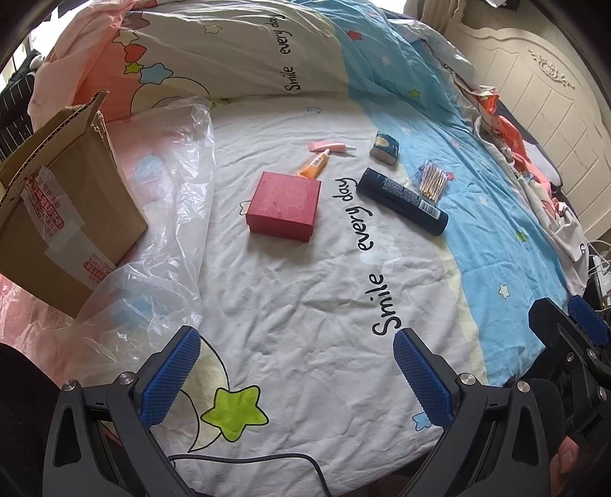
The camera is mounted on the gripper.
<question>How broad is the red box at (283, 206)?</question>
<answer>6.7 centimetres</answer>
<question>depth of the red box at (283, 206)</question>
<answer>23.7 centimetres</answer>
